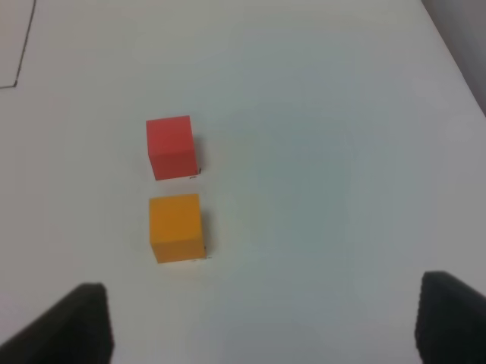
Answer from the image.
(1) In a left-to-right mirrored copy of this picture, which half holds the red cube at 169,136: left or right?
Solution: right
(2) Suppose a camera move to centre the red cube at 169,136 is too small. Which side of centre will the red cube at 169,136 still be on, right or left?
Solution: left
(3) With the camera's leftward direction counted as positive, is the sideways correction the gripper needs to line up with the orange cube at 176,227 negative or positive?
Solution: positive
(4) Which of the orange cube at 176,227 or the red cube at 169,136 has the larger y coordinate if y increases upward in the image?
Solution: the red cube
